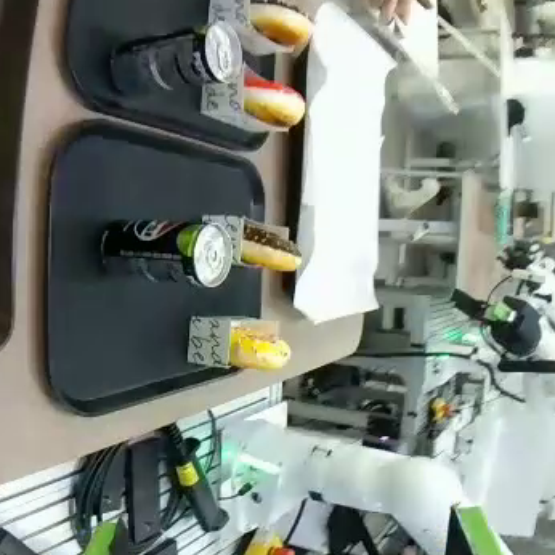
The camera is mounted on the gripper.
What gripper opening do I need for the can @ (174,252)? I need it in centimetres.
Probably around 4.7 centimetres.
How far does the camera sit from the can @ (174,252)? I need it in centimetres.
It's about 44.5 centimetres away.
